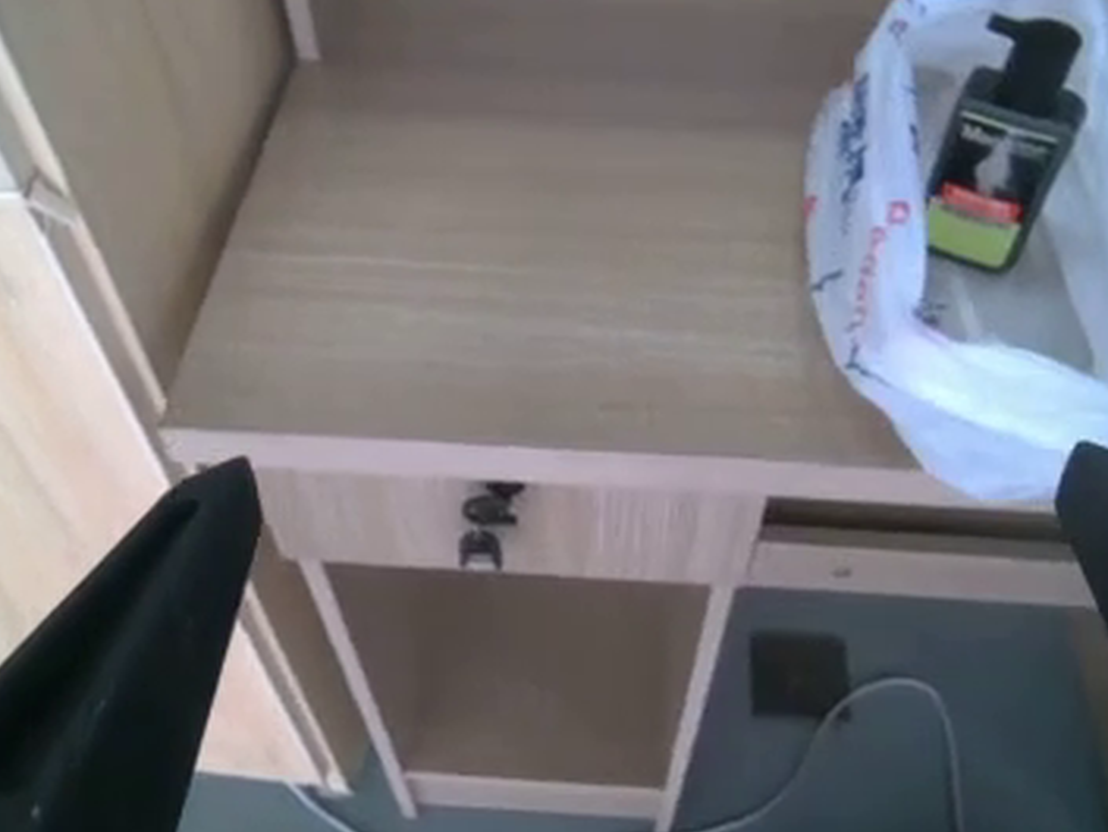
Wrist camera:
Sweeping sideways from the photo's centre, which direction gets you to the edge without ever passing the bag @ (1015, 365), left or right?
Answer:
Left
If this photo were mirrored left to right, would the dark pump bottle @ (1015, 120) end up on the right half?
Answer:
No
